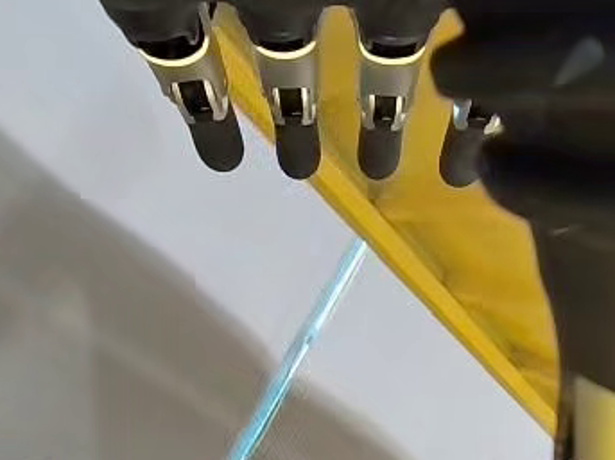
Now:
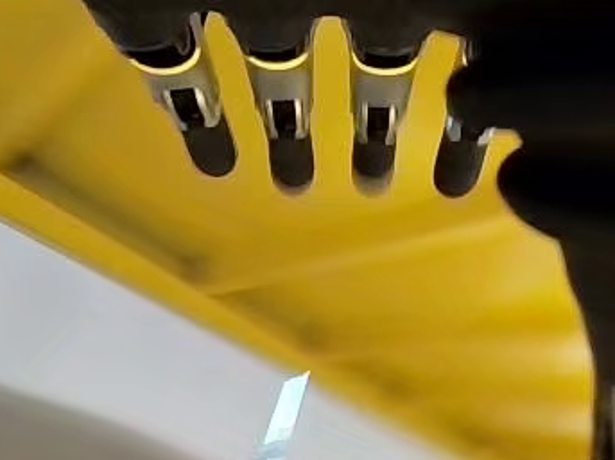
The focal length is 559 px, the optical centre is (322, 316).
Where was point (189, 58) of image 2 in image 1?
on the gripper
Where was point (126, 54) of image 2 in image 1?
on the gripper
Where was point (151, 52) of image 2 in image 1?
on the gripper
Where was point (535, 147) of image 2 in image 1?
on the gripper
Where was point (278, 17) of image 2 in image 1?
on the gripper
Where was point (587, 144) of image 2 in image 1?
on the gripper
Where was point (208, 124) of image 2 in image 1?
on the gripper
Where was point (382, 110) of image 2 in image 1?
on the gripper
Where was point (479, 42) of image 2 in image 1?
on the gripper
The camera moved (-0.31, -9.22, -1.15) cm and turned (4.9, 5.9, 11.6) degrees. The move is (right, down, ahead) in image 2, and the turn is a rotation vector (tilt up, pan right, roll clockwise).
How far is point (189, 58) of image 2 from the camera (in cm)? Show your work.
Same point in image 1: it moves with the camera, so can't triangulate
Depth by eye ≈ 12.1 cm
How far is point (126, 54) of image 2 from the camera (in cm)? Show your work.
Same point in image 1: it moves with the camera, so can't triangulate
Depth by eye ≈ 11.5 cm
